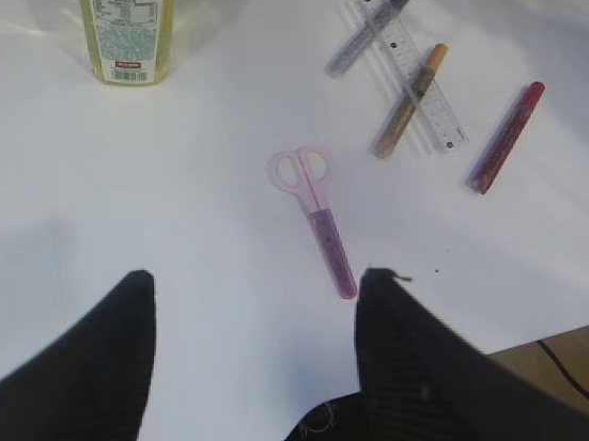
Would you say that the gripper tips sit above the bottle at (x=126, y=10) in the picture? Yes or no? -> no
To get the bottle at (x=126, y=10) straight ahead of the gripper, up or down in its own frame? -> up
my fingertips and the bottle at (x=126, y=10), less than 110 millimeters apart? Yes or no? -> no
